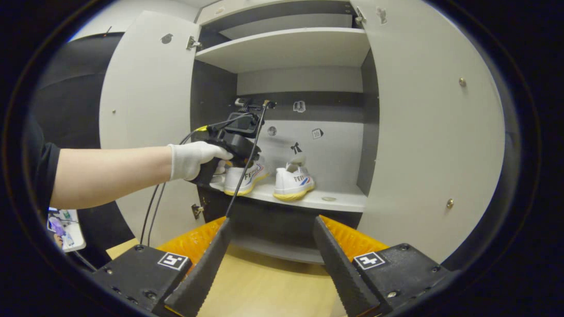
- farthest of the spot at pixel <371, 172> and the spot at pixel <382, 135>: spot at pixel <371, 172>
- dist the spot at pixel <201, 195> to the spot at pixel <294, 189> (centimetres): 32
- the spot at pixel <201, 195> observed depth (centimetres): 48
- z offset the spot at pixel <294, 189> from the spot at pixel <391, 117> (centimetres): 14
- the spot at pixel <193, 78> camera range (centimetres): 39
